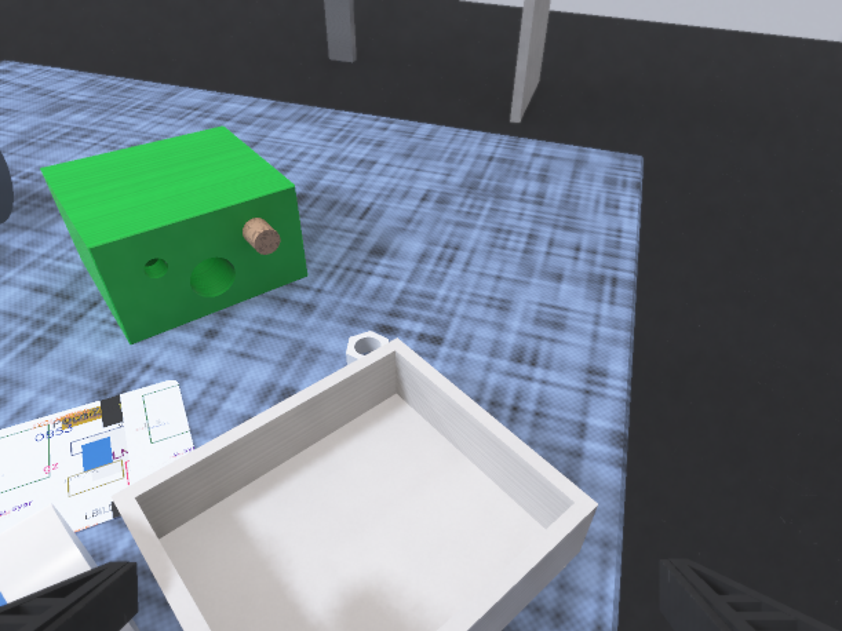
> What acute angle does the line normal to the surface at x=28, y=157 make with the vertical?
0 degrees
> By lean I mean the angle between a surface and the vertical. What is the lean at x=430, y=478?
90 degrees
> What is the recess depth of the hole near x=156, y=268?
1.0 cm
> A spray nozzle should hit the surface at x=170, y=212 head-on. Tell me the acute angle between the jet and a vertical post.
0 degrees
